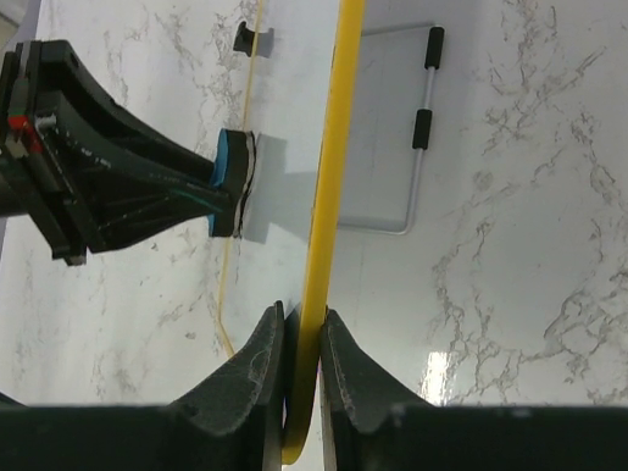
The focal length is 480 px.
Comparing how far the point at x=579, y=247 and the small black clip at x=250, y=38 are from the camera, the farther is the small black clip at x=250, y=38.
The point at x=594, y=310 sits 0.26 m from the camera.
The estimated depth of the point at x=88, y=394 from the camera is 0.51 m.
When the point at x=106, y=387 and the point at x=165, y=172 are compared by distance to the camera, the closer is the point at x=165, y=172.
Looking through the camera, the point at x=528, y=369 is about 0.27 m away.
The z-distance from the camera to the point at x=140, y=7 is 0.55 m.
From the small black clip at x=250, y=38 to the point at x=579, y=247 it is 0.29 m.
